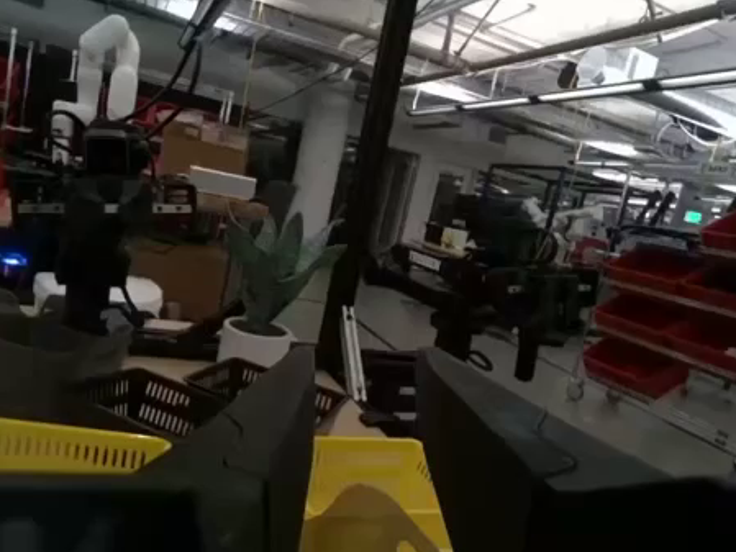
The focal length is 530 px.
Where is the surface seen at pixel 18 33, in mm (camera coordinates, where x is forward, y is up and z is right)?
(3638, 1759, -2527)

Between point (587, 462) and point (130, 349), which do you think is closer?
point (587, 462)

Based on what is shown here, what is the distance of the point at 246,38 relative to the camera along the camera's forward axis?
14.820 feet

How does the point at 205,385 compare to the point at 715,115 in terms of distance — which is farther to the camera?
the point at 715,115

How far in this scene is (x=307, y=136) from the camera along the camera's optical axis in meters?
4.813

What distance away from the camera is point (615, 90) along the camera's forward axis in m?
4.532

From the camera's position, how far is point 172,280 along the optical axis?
2.430 meters

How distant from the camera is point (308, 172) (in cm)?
488.9

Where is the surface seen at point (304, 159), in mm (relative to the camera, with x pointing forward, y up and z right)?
(4859, 1066, -595)

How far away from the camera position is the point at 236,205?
2296 mm

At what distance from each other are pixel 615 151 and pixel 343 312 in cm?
479.7

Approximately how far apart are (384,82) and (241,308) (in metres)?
0.392

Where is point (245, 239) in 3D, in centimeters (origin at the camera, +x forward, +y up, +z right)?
(66.0, 4.5, -15.6)

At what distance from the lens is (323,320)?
2.700ft

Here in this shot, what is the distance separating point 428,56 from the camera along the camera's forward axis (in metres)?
4.667

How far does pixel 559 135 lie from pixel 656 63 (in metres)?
0.878

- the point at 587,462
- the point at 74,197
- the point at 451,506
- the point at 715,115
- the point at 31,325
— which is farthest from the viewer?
the point at 715,115

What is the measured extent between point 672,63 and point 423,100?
6.435 ft

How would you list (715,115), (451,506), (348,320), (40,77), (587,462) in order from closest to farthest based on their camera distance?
(587,462), (451,506), (348,320), (40,77), (715,115)

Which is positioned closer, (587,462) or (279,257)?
(587,462)

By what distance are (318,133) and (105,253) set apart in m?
4.378

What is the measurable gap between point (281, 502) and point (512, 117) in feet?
16.914

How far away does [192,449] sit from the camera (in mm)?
62
